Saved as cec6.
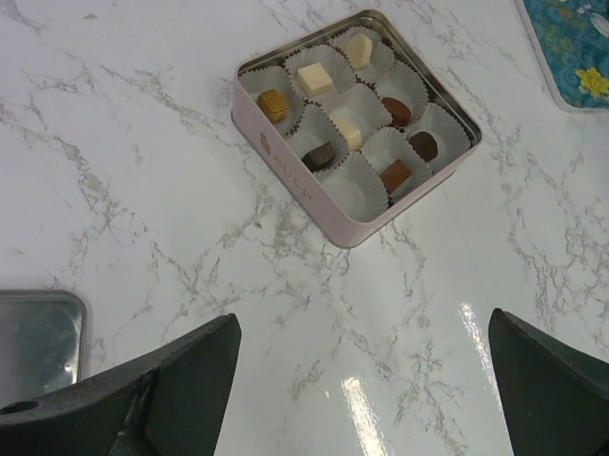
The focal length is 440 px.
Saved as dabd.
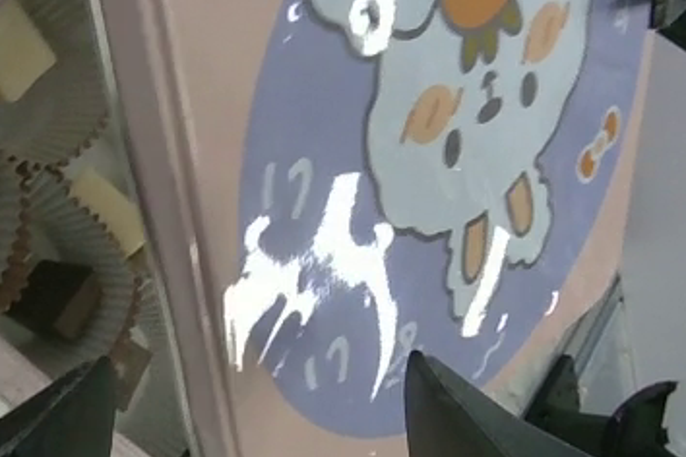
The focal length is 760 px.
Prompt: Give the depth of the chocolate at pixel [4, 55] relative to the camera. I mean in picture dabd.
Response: 25.7 cm

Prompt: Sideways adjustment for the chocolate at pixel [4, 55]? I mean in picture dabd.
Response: left: 8.6 cm

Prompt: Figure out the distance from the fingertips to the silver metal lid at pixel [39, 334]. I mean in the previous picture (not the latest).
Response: 29.3 cm

